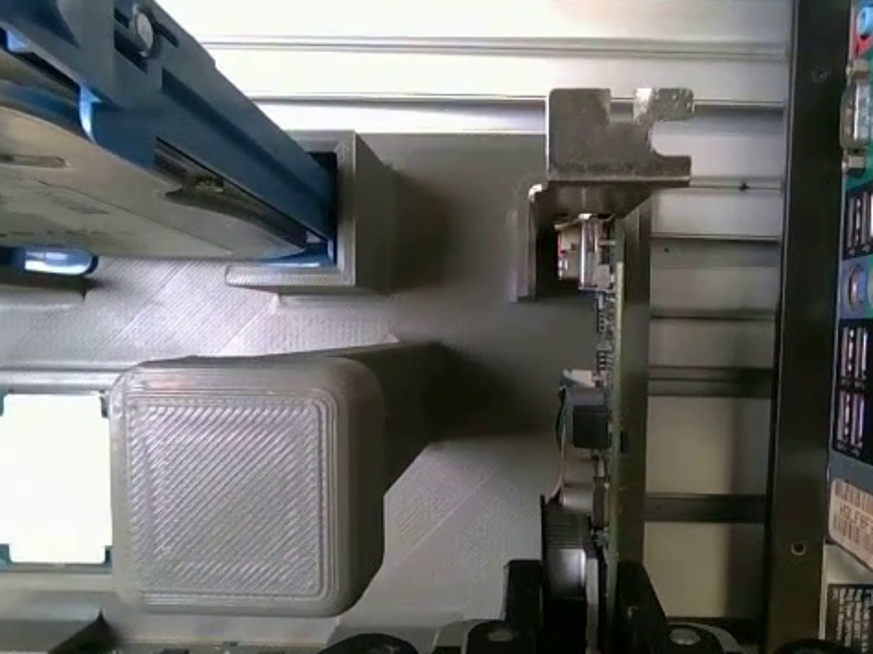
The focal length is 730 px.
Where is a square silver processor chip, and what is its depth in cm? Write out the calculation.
Position in the image: (45, 476)
Endpoints: (41, 393), (46, 564)
Size in the image = √((46 − 41)² + (564 − 393)²) = 171 px
Physical size ≈ 5.0 cm
Distance = focal length × physical size / size in the image = 730 × 5.0 / 171 = 21.3 cm
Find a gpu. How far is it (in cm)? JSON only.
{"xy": [601, 397], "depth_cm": 15.4}
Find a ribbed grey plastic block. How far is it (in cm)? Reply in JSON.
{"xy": [245, 479], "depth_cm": 7.8}
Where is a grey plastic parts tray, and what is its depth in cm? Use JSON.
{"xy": [465, 489], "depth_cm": 22.2}
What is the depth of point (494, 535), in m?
0.223
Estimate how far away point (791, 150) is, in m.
0.200
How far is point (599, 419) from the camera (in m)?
0.150
